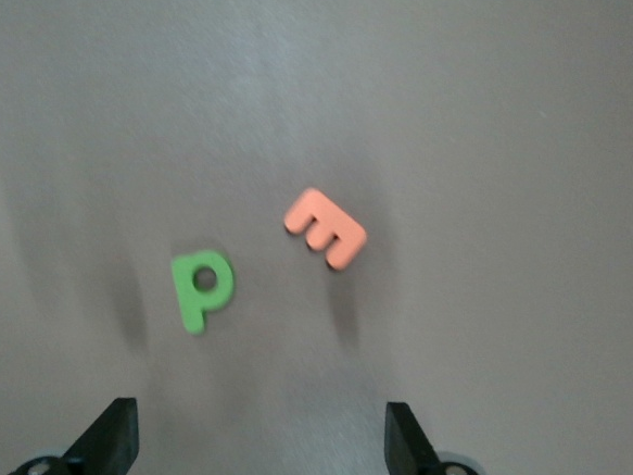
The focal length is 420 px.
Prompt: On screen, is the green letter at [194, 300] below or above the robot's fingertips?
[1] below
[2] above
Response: 2

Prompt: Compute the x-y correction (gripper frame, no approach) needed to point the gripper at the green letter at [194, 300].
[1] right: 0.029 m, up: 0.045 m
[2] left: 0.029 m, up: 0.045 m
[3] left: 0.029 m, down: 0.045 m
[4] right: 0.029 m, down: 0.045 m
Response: 2

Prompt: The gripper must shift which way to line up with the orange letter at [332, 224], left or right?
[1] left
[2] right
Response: 2

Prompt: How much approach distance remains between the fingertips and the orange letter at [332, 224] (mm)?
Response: 17 mm

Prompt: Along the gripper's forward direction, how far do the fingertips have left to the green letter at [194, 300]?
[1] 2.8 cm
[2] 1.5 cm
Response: 2

